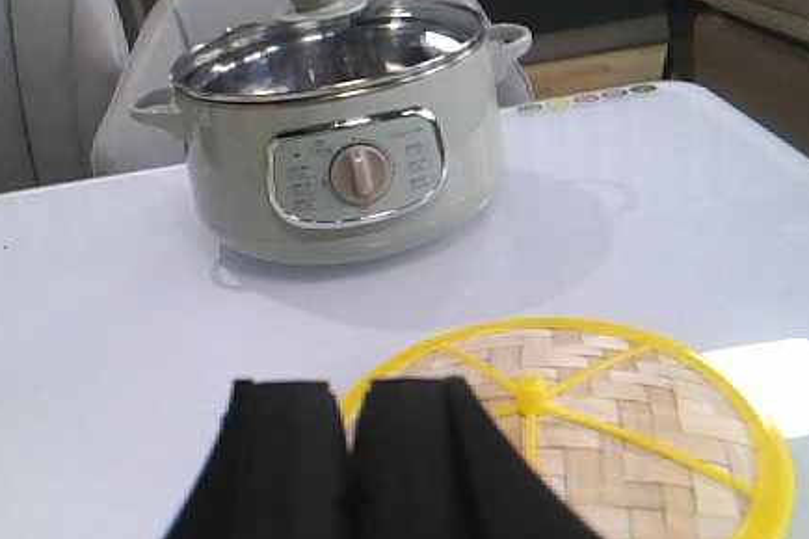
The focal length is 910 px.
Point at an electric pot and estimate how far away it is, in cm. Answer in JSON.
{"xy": [335, 123], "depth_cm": 59.4}
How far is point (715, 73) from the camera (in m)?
1.705
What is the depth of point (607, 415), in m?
0.425
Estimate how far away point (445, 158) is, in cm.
62.6
